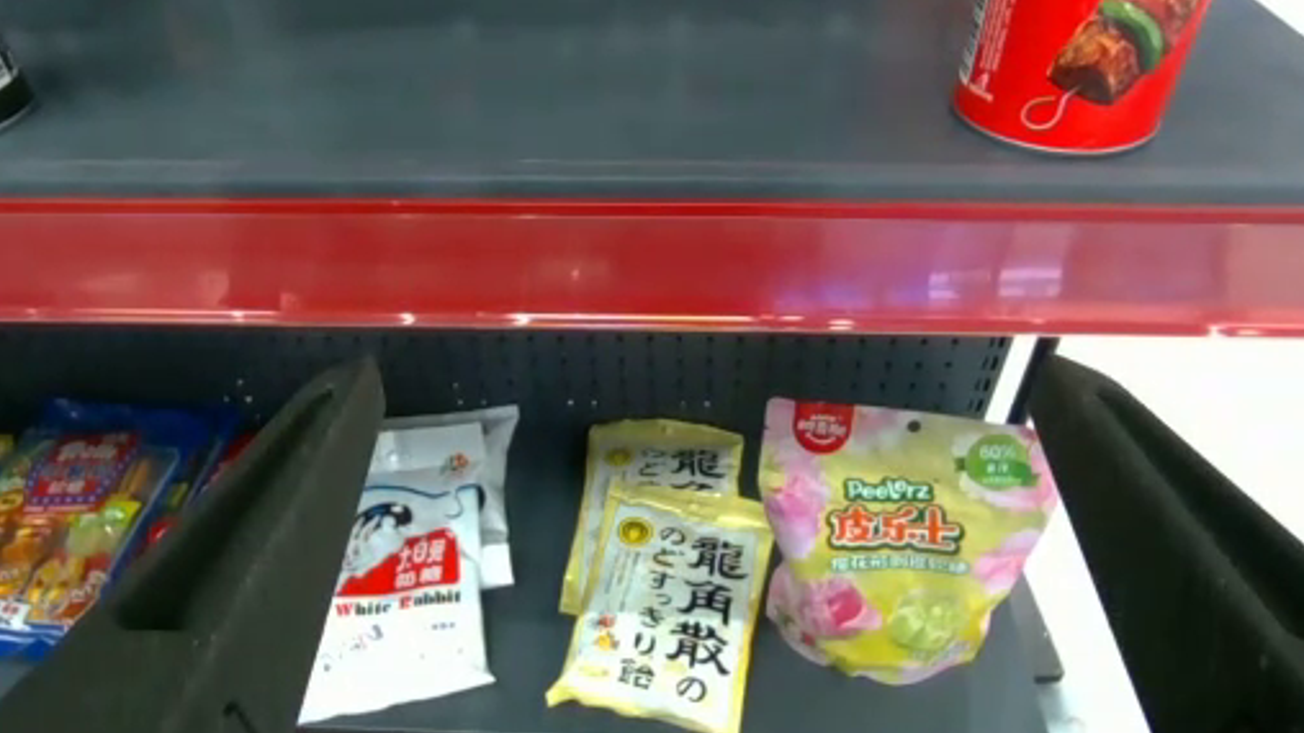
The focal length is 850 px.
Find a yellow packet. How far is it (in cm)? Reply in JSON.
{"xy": [682, 551], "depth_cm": 64.9}
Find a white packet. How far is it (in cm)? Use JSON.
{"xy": [402, 636], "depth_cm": 60.1}
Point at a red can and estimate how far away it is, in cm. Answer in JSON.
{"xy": [1089, 16], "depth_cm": 24.1}
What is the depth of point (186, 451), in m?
0.725
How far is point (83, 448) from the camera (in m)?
0.717
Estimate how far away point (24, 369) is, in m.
0.755
